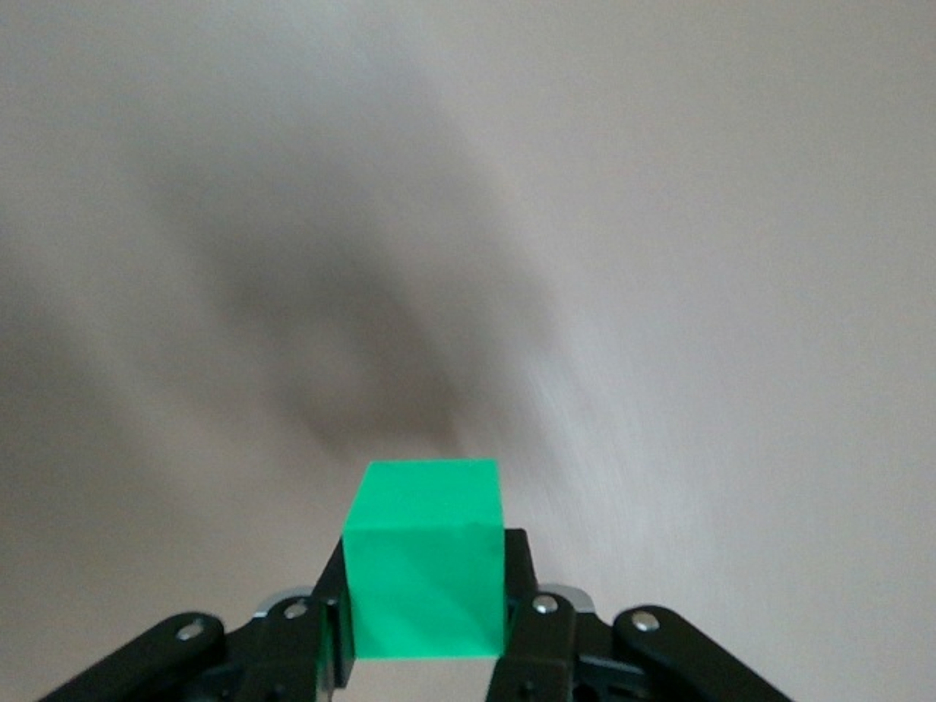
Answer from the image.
From the image, the width of the green cube at pixel (424, 560) is estimated at 0.036 meters.
The green cube at pixel (424, 560) is at a depth of 0.127 meters.
